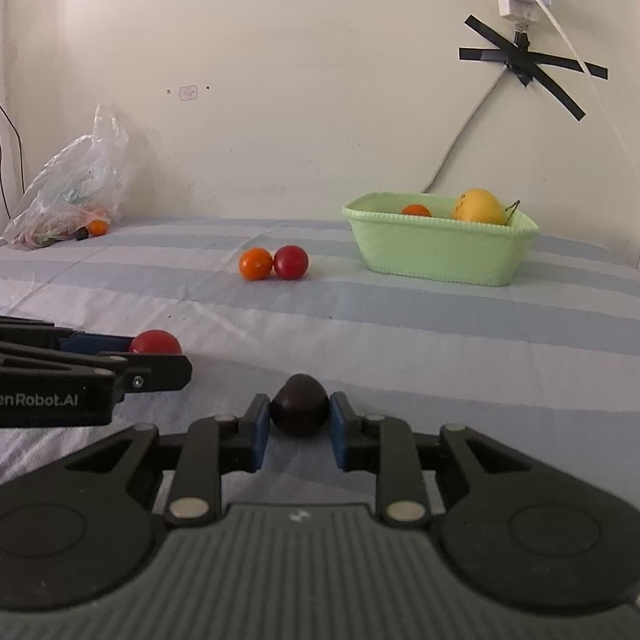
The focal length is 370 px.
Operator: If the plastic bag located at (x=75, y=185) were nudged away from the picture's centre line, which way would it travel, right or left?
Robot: left
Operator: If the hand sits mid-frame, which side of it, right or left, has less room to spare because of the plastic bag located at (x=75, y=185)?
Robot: left
